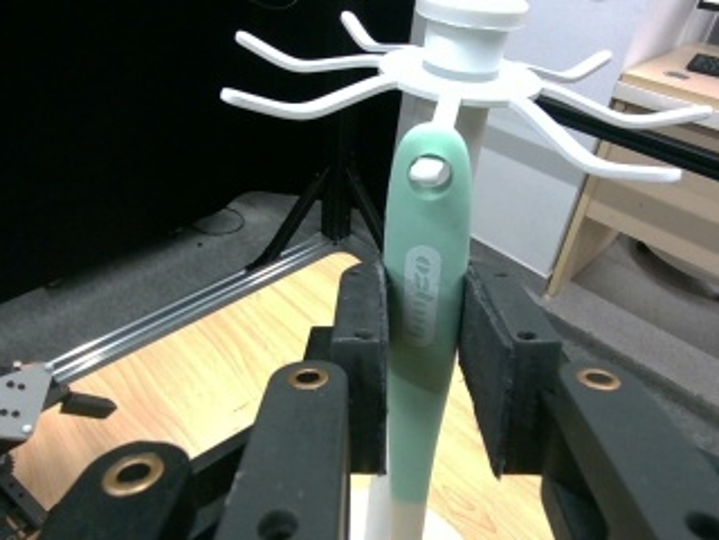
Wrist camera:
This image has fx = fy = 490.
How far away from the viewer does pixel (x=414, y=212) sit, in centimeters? approximately 9.1 centimeters
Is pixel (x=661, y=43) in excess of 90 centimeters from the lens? yes
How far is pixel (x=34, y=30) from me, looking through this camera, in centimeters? approximately 111.2 centimeters
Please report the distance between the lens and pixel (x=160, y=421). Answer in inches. approximately 20.3 inches
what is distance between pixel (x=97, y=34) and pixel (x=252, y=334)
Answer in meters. approximately 1.007 meters
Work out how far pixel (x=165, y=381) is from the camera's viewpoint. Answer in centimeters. approximately 55.6 centimeters
